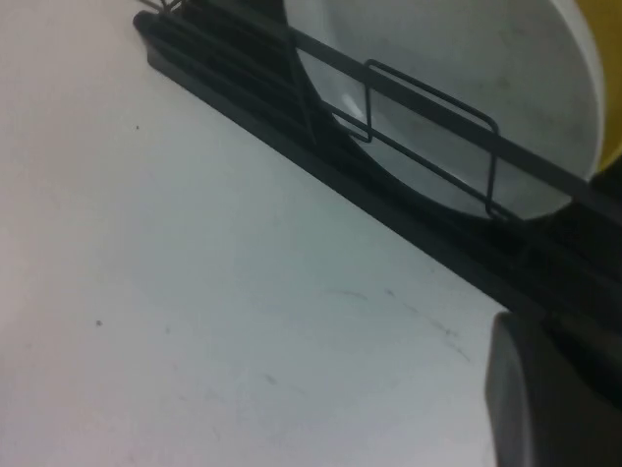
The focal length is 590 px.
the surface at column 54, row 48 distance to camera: 52.3cm
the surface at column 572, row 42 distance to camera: 25.7cm
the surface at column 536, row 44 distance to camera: 27.0cm
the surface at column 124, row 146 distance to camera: 45.1cm
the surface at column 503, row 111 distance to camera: 30.5cm
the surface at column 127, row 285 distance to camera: 38.8cm
